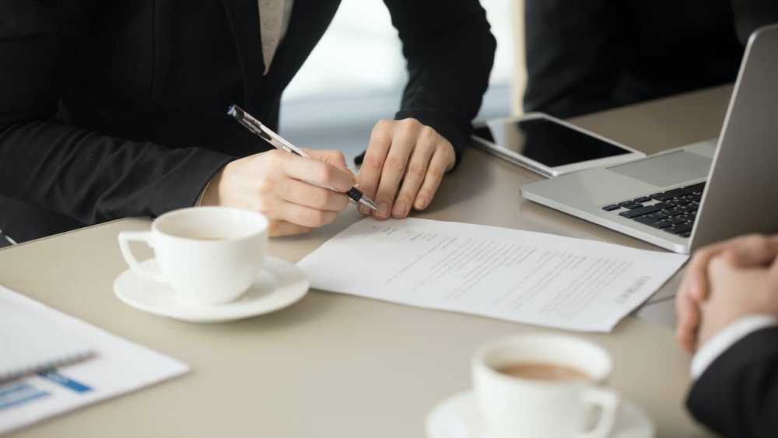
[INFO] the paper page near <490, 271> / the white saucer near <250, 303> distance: 196 mm.
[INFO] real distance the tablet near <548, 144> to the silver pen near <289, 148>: 322 mm.
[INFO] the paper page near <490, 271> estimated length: 282 mm.
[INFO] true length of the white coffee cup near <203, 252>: 101 mm.
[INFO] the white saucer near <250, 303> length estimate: 138 mm.
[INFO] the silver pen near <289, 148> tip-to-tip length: 155 mm.
